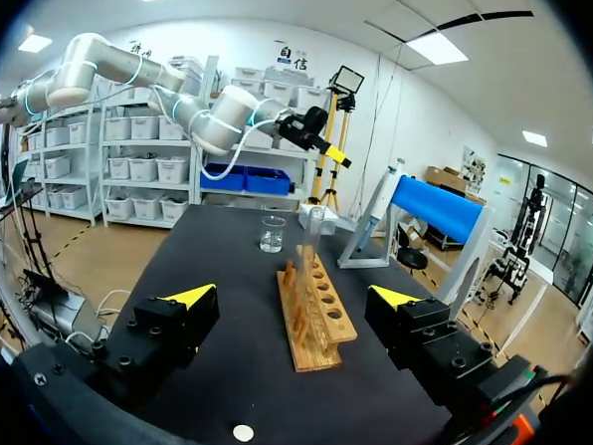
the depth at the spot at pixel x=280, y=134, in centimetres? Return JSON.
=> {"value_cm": 50.6}
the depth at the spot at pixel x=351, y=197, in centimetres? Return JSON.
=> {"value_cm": 280.0}
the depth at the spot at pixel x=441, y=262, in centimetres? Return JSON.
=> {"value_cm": 190.8}
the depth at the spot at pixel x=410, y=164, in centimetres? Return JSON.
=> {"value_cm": 284.7}
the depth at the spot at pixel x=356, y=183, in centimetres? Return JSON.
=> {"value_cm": 274.4}
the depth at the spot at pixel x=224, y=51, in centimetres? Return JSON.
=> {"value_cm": 172.3}
